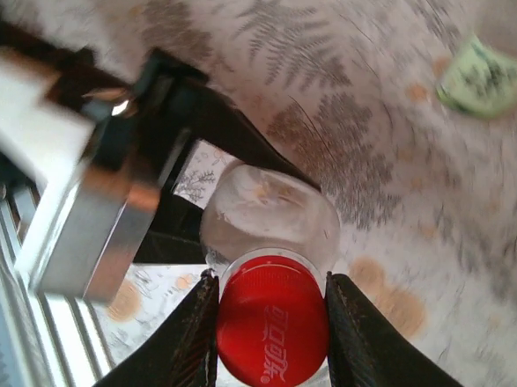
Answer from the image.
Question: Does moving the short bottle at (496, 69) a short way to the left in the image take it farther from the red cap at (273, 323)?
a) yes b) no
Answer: b)

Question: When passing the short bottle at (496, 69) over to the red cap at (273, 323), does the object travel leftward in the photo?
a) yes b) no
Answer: a)

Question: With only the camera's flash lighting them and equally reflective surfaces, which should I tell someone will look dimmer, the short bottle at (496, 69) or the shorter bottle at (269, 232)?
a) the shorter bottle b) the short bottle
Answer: b)

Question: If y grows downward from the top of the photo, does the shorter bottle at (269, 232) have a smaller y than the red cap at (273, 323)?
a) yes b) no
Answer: a)

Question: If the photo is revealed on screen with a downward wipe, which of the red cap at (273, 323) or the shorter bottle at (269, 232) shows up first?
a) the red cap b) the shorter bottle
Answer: b)

